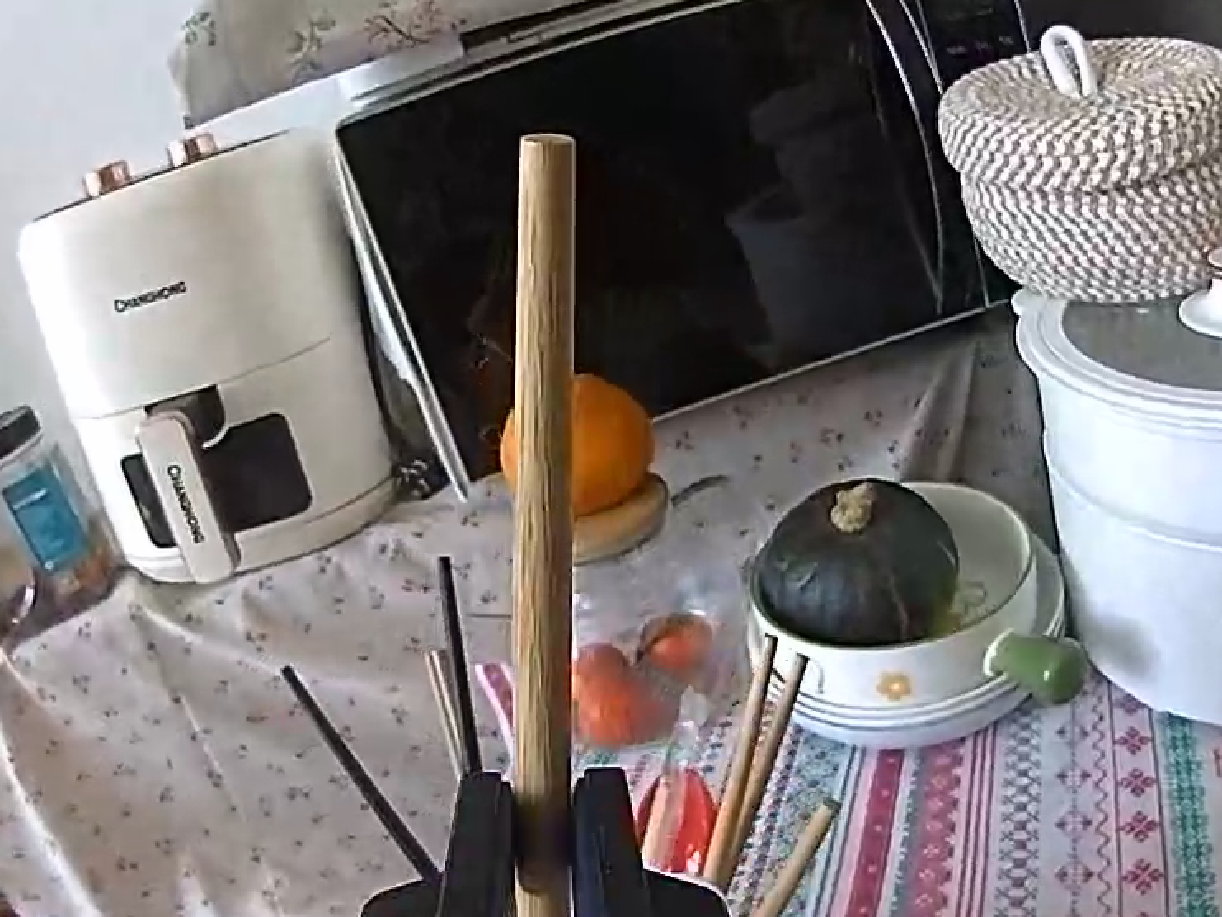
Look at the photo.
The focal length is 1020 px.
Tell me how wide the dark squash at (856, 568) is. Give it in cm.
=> 10.1 cm or so.
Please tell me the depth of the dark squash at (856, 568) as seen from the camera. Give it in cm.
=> Approximately 46.5 cm.
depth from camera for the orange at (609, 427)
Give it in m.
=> Estimated at 0.512 m.
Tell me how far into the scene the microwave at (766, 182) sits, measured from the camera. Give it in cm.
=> 58.3 cm from the camera.
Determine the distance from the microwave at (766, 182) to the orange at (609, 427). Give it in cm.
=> Close to 20.4 cm.
